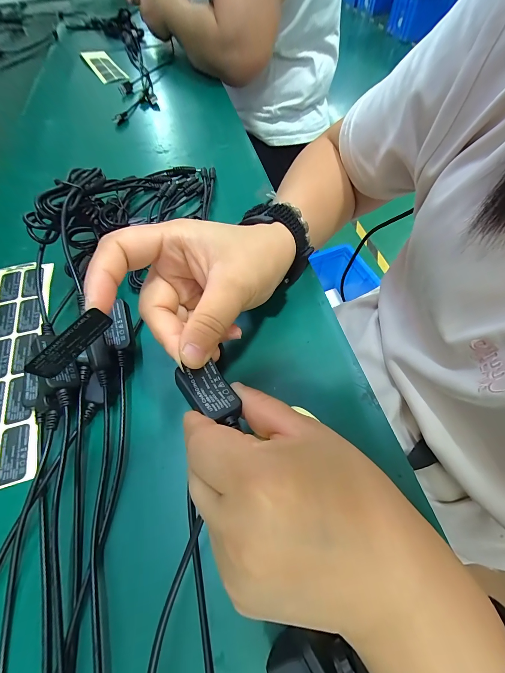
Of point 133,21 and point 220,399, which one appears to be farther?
point 133,21

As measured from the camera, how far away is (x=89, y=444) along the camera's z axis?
0.198 metres

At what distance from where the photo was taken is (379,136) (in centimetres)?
22.8

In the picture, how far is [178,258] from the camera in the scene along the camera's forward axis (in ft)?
0.510

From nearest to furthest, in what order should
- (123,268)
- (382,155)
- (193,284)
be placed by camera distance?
(123,268) < (193,284) < (382,155)

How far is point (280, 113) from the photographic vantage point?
0.649 m

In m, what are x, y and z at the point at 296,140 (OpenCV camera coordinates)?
(0.107, -0.478, 0.694)

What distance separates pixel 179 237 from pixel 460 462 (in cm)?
23.7

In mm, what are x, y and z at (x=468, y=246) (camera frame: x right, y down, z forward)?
(127, -53, 169)

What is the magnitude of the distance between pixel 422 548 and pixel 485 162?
192 mm

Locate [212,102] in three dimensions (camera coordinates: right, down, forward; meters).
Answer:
(-0.066, -0.382, 0.464)

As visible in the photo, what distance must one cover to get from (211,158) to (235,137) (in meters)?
0.046

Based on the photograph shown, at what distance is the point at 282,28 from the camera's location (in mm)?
535

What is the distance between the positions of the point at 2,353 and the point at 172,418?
151 millimetres

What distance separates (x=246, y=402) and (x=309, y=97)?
767mm

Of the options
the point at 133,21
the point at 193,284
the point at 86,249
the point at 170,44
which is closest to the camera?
the point at 193,284

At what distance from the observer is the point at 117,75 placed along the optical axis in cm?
56.2

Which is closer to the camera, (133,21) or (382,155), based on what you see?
(382,155)

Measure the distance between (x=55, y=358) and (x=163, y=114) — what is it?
1.682 ft

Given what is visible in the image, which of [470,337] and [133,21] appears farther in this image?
[133,21]

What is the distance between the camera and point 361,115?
24.2cm

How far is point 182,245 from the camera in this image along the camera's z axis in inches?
5.97

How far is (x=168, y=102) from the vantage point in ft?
1.620
